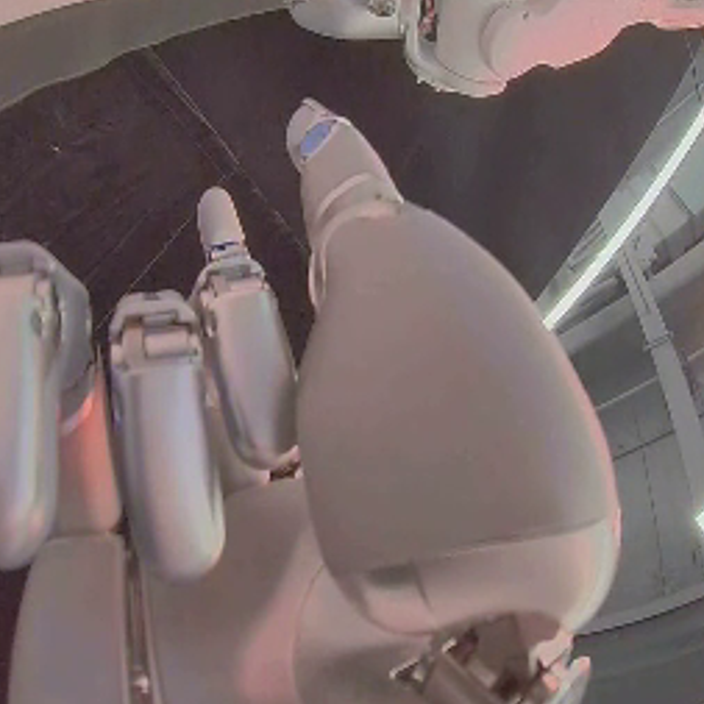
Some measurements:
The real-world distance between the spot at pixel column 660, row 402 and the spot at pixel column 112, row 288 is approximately 3238 mm.
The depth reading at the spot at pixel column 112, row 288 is 697 mm.
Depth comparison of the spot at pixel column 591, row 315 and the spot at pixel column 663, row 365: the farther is the spot at pixel column 591, row 315.
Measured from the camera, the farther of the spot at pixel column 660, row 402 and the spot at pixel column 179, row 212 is the spot at pixel column 660, row 402.
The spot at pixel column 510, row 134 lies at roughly 1036 mm from the camera.
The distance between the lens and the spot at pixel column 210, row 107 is 912 mm.
